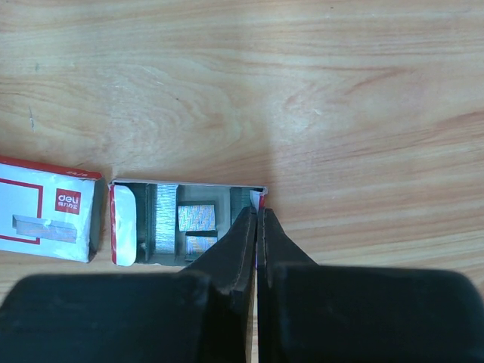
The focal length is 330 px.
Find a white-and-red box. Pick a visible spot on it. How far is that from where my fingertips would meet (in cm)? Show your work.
Where the fingertips would meet: pixel (243, 219), depth ≈ 14.9 cm
White-and-red box: pixel (20, 206), depth ≈ 13.3 cm
Forward = object depth - fingertip depth = 13.3 - 14.9 = -1.6 cm
Right of the fingertips ≈ -9.2 cm
Down from the fingertips ≈ -0.7 cm
Straight-line distance = √(forward² + right² + down²) = √((-1.6)² + (-9.2)² + (-0.7)²) = 9.4 cm
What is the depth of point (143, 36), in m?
0.130
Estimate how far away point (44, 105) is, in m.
0.134
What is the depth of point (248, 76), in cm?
13.6
